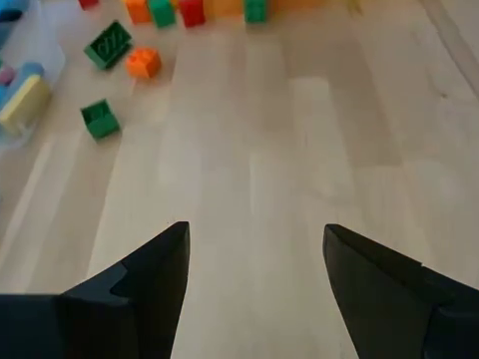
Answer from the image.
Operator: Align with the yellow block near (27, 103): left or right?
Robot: left
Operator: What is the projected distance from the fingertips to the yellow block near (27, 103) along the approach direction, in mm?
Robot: 291
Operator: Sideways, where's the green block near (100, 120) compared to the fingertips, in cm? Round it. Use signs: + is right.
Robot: -14
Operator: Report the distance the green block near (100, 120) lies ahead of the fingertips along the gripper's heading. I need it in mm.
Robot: 253
